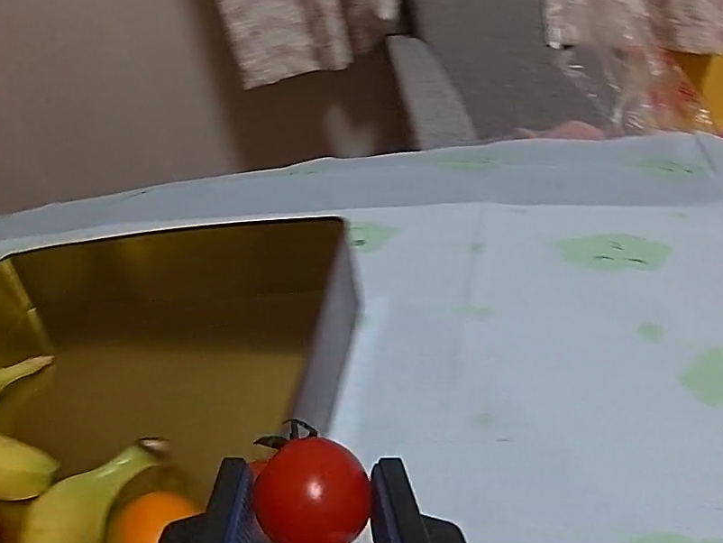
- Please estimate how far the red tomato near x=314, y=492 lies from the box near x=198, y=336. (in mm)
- Approximately 231 mm.
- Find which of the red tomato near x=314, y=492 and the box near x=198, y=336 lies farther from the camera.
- The box lies farther out.
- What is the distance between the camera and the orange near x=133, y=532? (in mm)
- Depth: 186 mm.
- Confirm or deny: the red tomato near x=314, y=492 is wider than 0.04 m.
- No.
